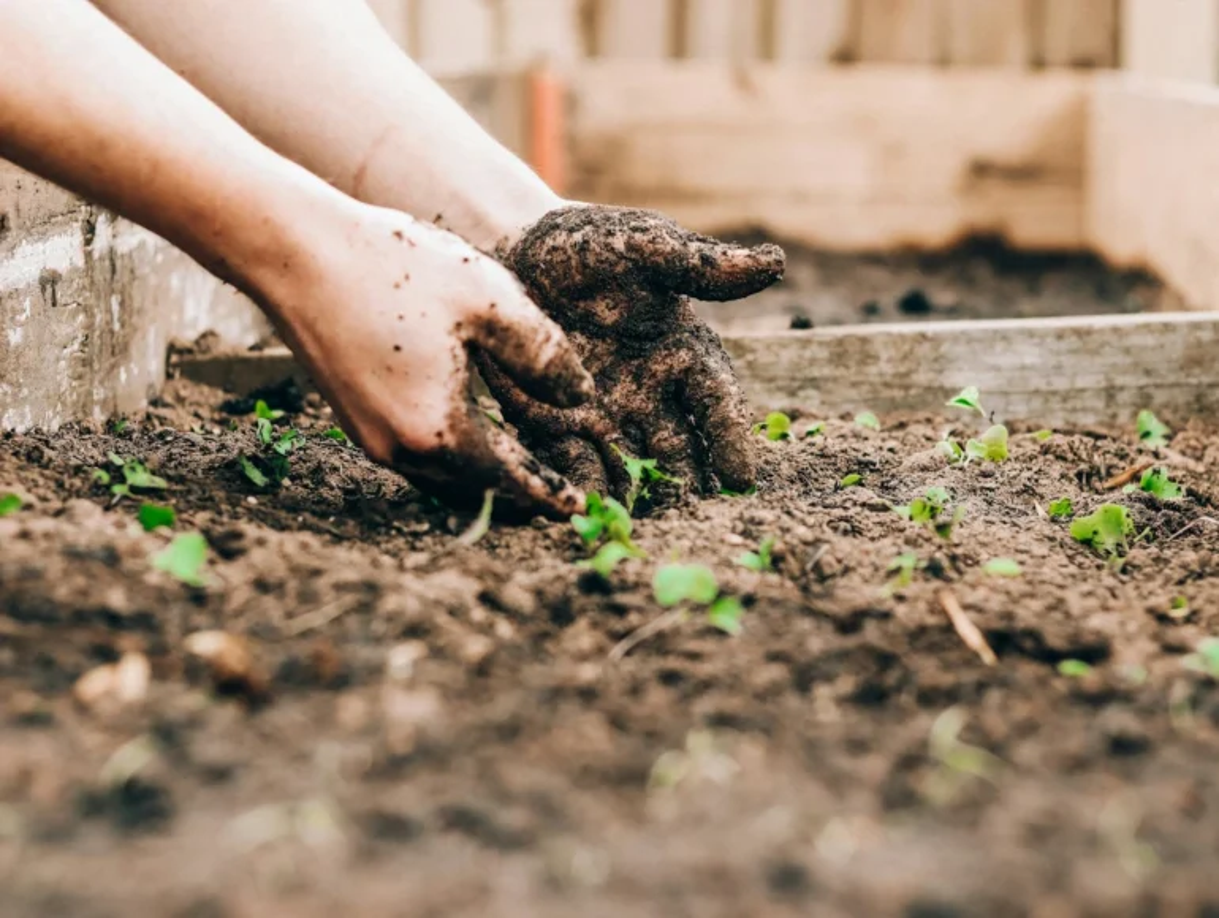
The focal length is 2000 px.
**Question:** Quick one: depth of the wooden plank near (836,149)?
**Answer:** 3.30 m

